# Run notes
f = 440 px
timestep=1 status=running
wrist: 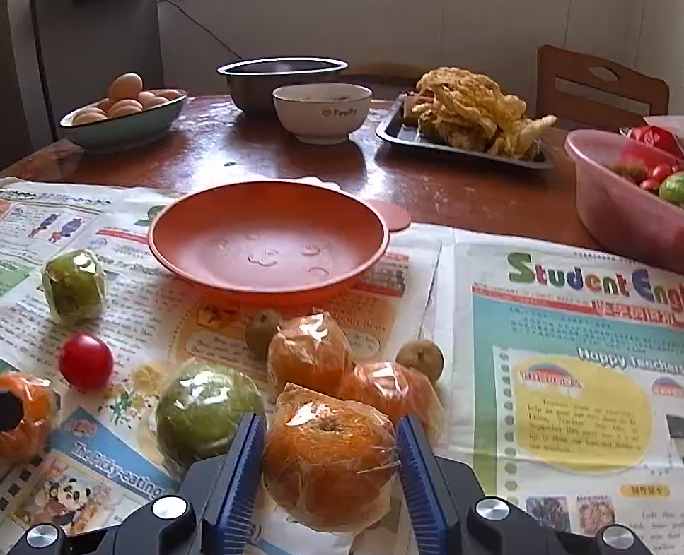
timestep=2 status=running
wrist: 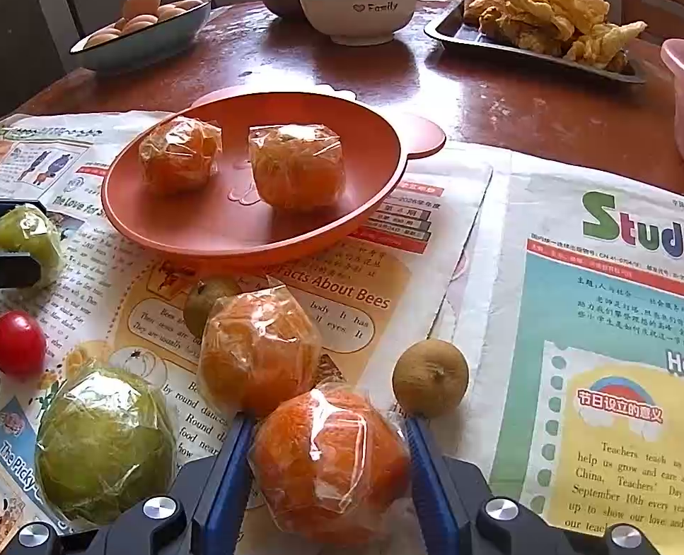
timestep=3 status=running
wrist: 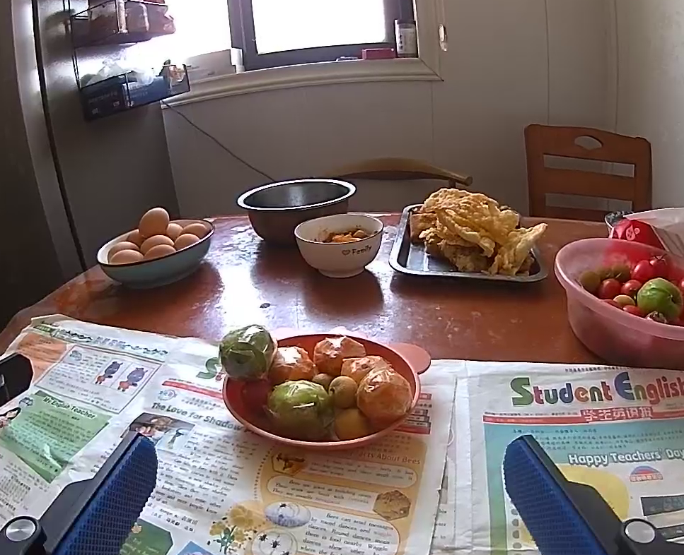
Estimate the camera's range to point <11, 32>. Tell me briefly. About 24.4 inches.
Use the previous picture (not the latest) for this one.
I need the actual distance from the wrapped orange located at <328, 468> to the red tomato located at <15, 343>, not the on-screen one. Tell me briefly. 5.6 inches
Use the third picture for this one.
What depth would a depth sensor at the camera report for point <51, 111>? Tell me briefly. Approximately 31.0 inches.
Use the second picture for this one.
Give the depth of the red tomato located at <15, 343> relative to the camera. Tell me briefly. Close to 5.5 inches.
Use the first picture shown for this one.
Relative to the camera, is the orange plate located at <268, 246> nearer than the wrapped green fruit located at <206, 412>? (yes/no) No.
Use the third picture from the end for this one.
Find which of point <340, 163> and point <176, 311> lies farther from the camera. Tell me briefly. Point <340, 163> is the farther one.
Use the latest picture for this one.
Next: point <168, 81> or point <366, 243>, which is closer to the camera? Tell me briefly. Point <366, 243> is nearer.
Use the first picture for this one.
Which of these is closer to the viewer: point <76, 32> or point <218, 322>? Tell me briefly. Point <218, 322>, by the look of it.
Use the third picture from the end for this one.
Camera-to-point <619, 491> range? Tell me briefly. Roughly 5.8 inches from the viewpoint.
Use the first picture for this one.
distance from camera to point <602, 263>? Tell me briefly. Close to 10.9 inches.
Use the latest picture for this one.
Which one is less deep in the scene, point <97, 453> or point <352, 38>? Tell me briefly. The closer one is point <97, 453>.
